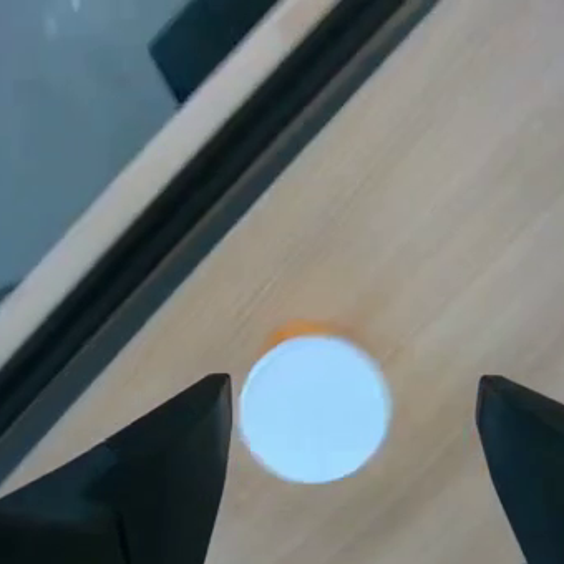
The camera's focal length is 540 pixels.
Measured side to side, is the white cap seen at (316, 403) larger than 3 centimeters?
Yep.
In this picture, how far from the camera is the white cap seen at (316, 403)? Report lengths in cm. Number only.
16.3
